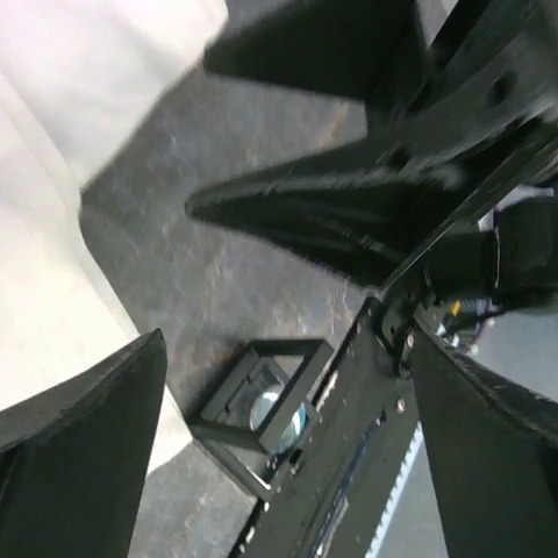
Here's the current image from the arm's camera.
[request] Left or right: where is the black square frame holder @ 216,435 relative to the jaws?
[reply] Left
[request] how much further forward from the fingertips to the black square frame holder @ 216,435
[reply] 2.8 cm
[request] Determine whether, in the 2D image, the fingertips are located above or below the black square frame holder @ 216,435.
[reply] Above
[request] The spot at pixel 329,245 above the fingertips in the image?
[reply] Yes
